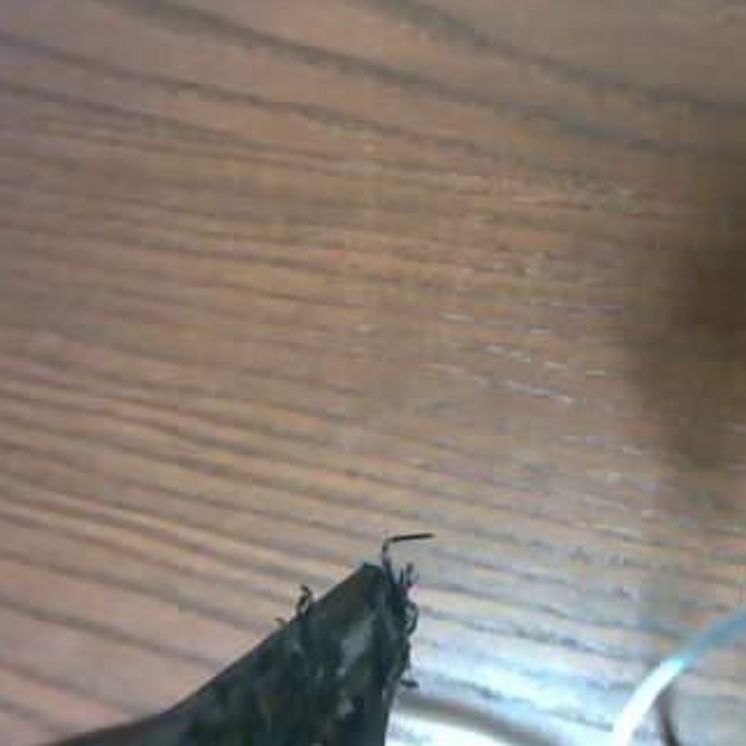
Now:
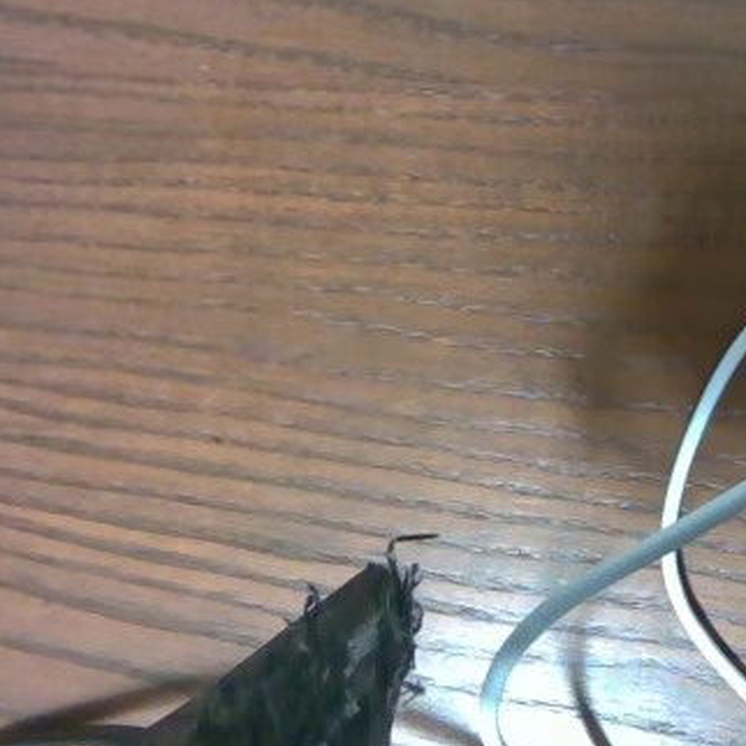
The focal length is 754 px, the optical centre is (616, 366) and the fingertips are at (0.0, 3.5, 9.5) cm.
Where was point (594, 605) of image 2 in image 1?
[688, 647]
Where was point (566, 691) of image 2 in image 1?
[655, 720]
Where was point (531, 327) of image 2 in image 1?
[644, 393]
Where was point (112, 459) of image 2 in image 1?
[255, 484]
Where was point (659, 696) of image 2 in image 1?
[739, 729]
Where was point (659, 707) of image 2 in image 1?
[738, 739]
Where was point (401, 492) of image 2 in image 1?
[518, 531]
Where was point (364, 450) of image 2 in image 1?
[486, 491]
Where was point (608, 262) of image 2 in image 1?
[715, 342]
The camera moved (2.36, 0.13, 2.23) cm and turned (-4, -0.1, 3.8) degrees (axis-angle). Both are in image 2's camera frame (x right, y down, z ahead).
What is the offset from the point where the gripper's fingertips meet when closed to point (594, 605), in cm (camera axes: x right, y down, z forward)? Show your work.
Match in image 1: (688, 647)
Lens distortion: small
Corrected for the turn = (688, 647) rotated by (4, 0.1, -3.8) degrees = (704, 583)
Shift in x = 704 - 594 = 110 px
Pixels from centre = 704 - 616 = 88 px
Depth = (focal length · move right - pixels from centre · move ahead) / shift = (754 · 2.36 - 88 · 2.23) / 110 = (1779.44 - 196.24) / 110 = 1583.2 / 110 = 14.4 cm
Right of the camera = (x - centre x) · depth / focal length = (594 - 616) · 14.4 / 754 = -0.4 cm
Down from the camera = (y - centre y) · depth / focal length = (605 - 366) · 14.4 / 754 = 4.6 cm
From the fingertips = (right, down, depth) - fingertips = (-0.4, 4.6, 14.4) - (0.0, 3.5, 9.5) = (-0.4, 1.1, 4.9) cm
Would closing now pinch that exact spot? no
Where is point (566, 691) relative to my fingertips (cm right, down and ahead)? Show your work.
Match in image 1: (655, 720)
Lens distortion: small
Corrected for the turn = (655, 720) rotated by (4, 0.1, -3.8) degrees = (676, 655)
Shift in x = 676 - 566 = 110 px
Pixels from centre = 676 - 616 = 60 px
Depth = (focal length · move right - pixels from centre · move ahead) / shift = (754 · 2.36 - 60 · 2.23) / 110 = (1779.44 - 133.8) / 110 = 1645.64 / 110 = 15.0 cm
Right of the camera = (x - centre x) · depth / focal length = (566 - 616) · 15.0 / 754 = -1.0 cm
Down from the camera = (y - centre y) · depth / focal length = (691 - 366) · 15.0 / 754 = 6.5 cm
From the fingertips = (right, down, depth) - fingertips = (-1.0, 6.5, 15.0) - (0.0, 3.5, 9.5) = (-1.0, 3.0, 5.5) cm
Would closing now pinch that exact spot? no
